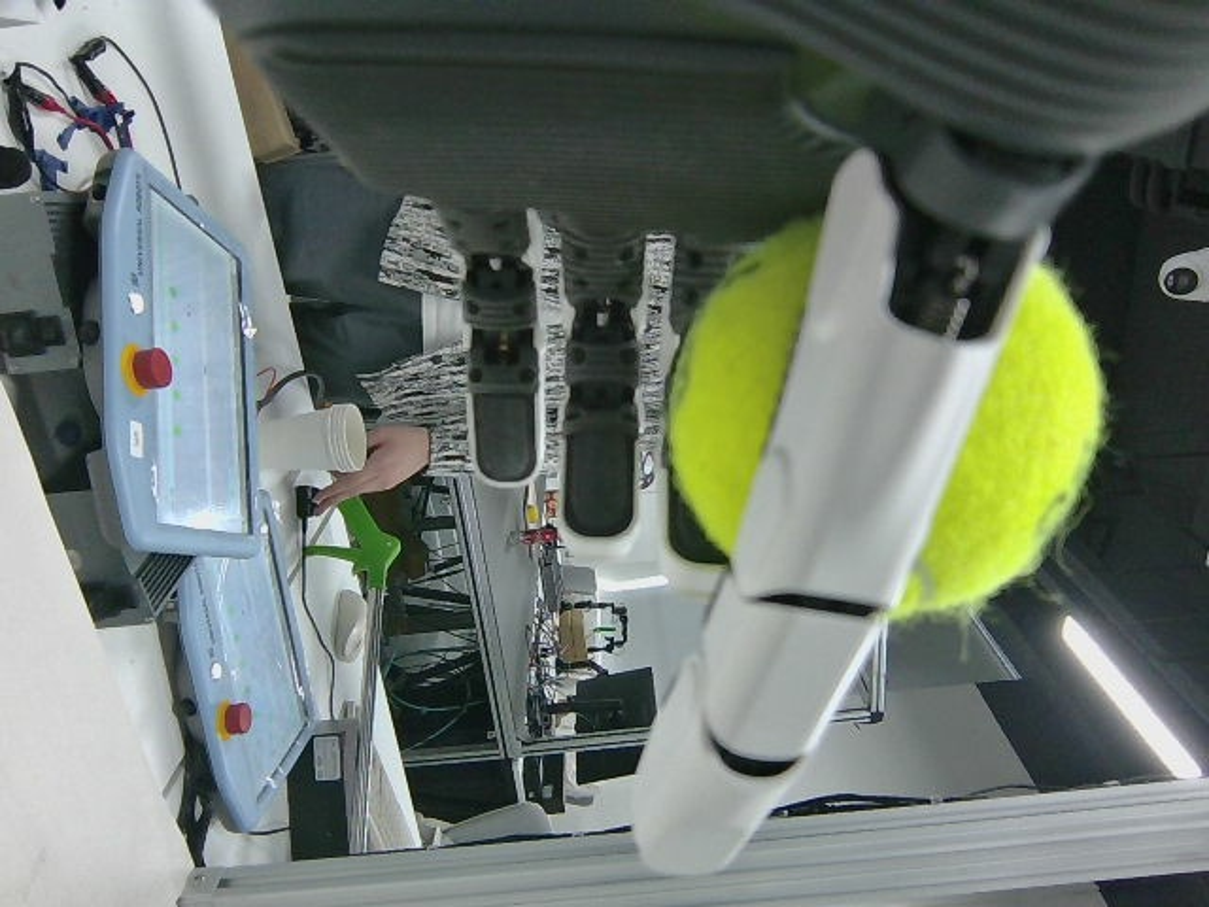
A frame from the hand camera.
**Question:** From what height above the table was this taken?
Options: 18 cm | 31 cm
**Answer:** 31 cm

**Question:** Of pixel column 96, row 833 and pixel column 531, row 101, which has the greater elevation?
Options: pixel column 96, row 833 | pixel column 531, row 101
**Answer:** pixel column 531, row 101

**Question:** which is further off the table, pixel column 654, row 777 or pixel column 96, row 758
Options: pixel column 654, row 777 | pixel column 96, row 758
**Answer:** pixel column 654, row 777

